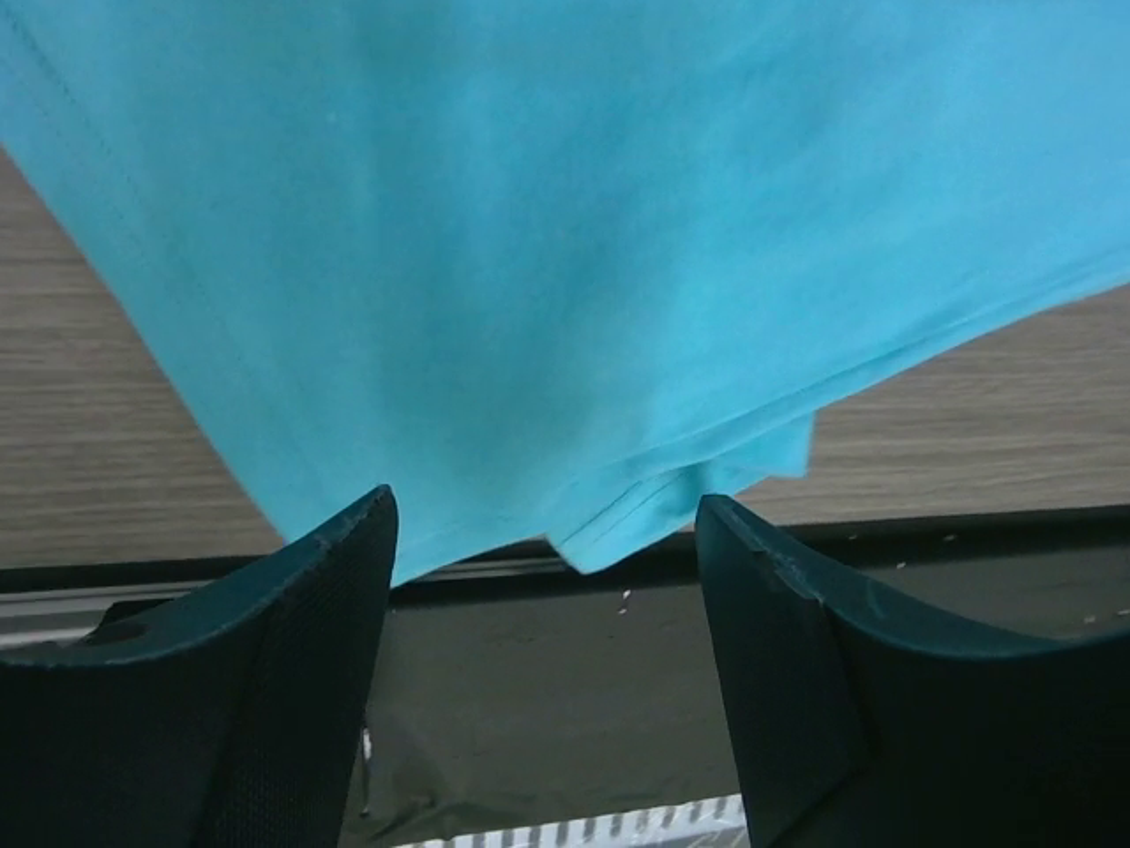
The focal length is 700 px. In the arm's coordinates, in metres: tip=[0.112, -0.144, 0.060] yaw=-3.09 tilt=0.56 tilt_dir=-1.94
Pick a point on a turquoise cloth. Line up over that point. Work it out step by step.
Turquoise cloth: pixel (542, 265)
Spot straight below the gripper: (508, 431)
Gap right in the picture: about 0.009 m
Gap up in the picture: about 0.046 m
Picture right, in the arm's axes = (cos(yaw), sin(yaw)) = (cos(-3.09), sin(-3.09)) = (-0.999, -0.052)
Picture up, in the arm's axes = (-sin(yaw), cos(yaw)) = (0.052, -0.999)
Move = gap right * picture right + gap up * picture up = 0.009 * (-0.999, -0.052) + 0.046 * (0.052, -0.999) = (-0.007, -0.046) m
New position = tip + move = (0.112, -0.144) + (-0.007, -0.046) = (0.105, -0.190) m
Length of the move = sqrt((-0.007)^2 + (-0.046)^2) = 0.047 m
Lined up before the move (within 0.02 m)? 0.047 >= 0.02, so no
